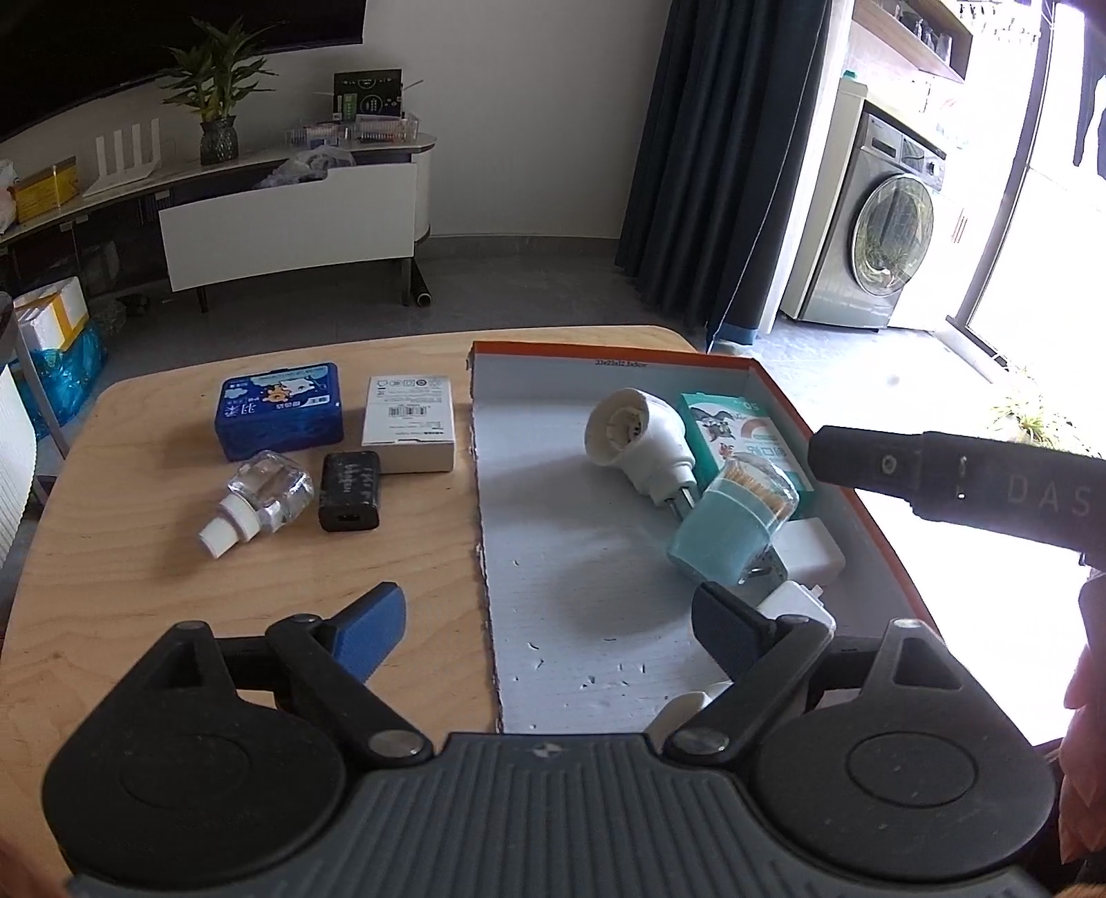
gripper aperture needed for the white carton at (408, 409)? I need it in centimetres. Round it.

~6 cm

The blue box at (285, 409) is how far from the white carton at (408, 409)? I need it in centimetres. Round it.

~8 cm

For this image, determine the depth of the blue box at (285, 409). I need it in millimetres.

~293 mm

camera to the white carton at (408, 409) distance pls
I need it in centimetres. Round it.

~32 cm

